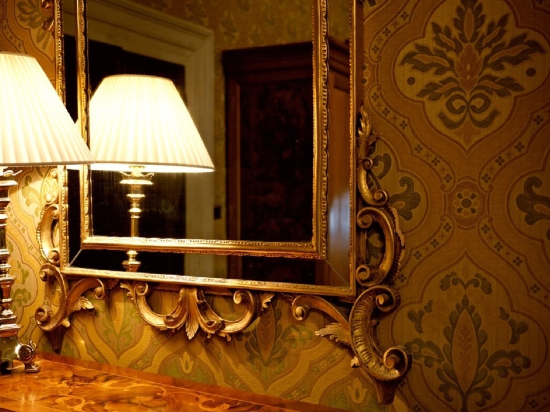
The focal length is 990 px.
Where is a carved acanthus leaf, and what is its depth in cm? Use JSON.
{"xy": [196, 311], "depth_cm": 197.2}
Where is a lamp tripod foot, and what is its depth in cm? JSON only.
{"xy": [7, 357], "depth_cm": 197.1}
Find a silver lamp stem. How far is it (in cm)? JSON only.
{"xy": [3, 286], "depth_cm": 198.9}
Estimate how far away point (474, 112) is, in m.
1.711
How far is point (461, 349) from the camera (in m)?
1.743
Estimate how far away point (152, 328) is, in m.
2.051
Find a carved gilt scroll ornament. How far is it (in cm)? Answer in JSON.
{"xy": [369, 282], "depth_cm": 180.2}
